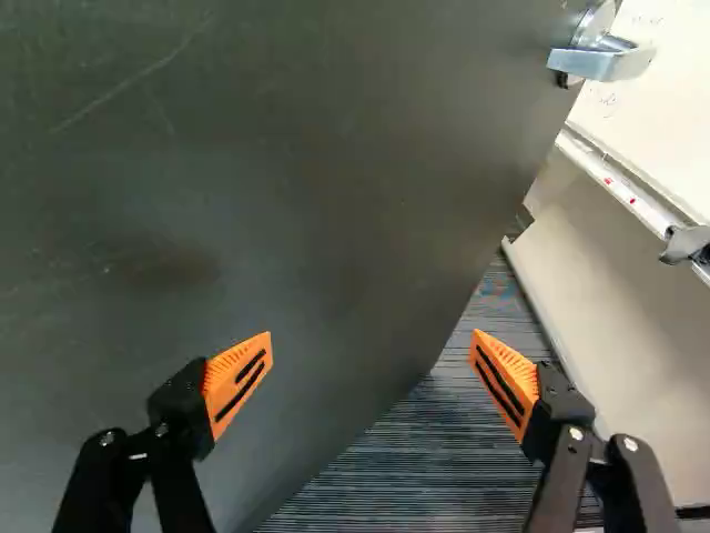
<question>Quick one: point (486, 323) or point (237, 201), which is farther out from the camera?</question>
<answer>Point (486, 323)</answer>
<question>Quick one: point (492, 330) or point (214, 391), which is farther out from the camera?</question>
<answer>Point (492, 330)</answer>
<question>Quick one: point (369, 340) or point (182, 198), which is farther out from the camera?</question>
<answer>Point (369, 340)</answer>
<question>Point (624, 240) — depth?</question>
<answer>907 mm</answer>
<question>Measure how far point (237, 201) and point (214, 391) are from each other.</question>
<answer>103 mm</answer>
